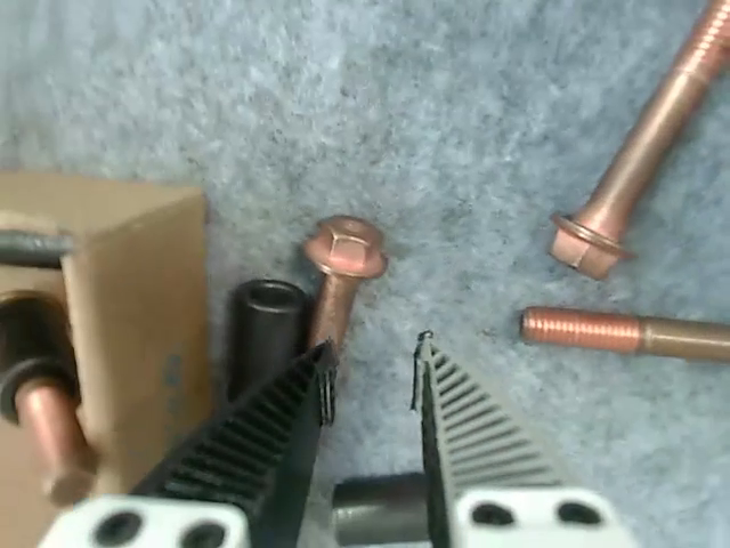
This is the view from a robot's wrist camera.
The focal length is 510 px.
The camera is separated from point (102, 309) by 9 centimetres.
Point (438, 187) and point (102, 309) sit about 8 centimetres from each other.
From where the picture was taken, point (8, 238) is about 9 centimetres away.
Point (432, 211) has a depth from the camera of 13 centimetres.
